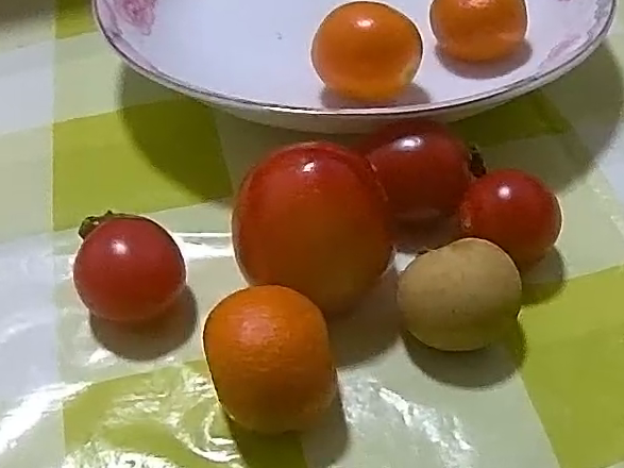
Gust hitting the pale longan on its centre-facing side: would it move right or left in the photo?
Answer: right
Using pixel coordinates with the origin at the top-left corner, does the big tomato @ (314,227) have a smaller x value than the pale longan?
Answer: yes
